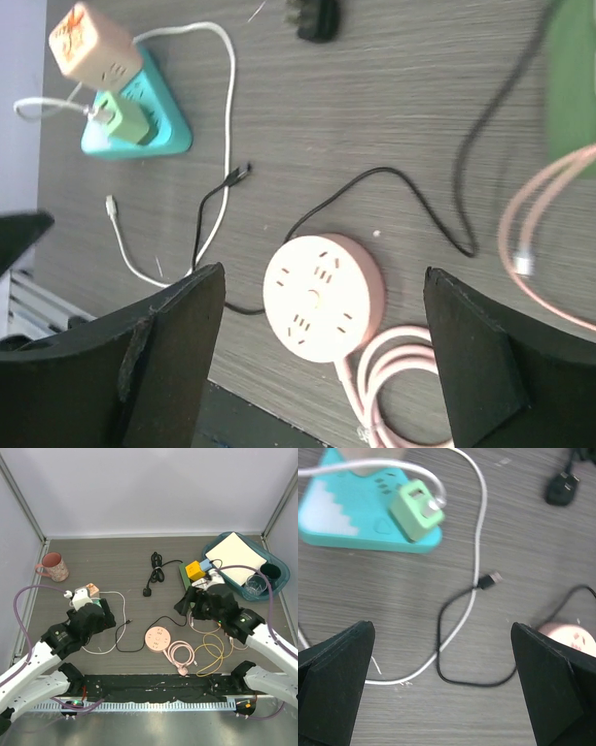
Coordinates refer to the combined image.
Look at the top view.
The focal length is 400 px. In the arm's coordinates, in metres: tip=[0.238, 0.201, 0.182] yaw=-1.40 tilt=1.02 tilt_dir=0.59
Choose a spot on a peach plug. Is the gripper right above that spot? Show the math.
Peach plug: pixel (91, 37)
Spot straight below the gripper: (452, 256)
Offset right in the image ~ -0.306 m
Offset up in the image ~ 0.197 m
Image right, in the arm's axes = (cos(yaw), sin(yaw)) = (cos(-1.40), sin(-1.40)) = (0.170, -0.985)
Image up, in the arm's axes = (-sin(yaw), cos(yaw)) = (0.985, 0.170)
Move = offset right * image right + offset up * image up = -0.306 * (0.170, -0.985) + 0.197 * (0.985, 0.170) = (0.142, 0.335) m
Target = tip + move = (0.238, 0.201) + (0.142, 0.335) = (0.380, 0.536) m
Length of the move = sqrt(0.142**2 + 0.335**2) = 0.364 m
Lined up (within 0.02 m)? 0.364 >= 0.02, so no
